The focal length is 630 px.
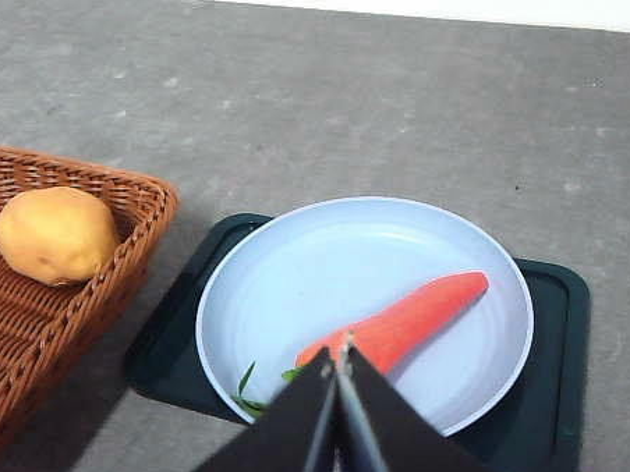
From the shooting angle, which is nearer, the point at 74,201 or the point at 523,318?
the point at 523,318

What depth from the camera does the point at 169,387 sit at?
0.370 metres

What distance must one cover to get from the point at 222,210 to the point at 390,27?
34.3 cm

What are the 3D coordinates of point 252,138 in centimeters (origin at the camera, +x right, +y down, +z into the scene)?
(-5.6, -8.8, 56.8)

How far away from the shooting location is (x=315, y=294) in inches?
16.04

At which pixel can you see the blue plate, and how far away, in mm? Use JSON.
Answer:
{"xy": [298, 270], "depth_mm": 421}

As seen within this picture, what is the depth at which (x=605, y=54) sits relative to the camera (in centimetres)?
62.0

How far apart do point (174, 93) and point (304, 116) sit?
14.3cm

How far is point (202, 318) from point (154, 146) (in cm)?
25.1

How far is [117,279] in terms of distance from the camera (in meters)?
0.365

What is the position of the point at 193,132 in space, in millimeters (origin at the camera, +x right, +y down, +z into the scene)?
(-112, -95, 584)

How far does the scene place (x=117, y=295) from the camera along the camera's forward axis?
1.263 feet

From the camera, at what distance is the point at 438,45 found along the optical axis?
2.184 feet

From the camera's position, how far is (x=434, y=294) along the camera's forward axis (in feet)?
1.203

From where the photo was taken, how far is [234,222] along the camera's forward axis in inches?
18.61

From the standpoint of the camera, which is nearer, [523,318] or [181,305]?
[523,318]

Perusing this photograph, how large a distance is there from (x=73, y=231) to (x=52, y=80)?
363 millimetres

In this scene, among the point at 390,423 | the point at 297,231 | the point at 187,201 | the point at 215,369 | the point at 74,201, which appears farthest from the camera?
the point at 187,201
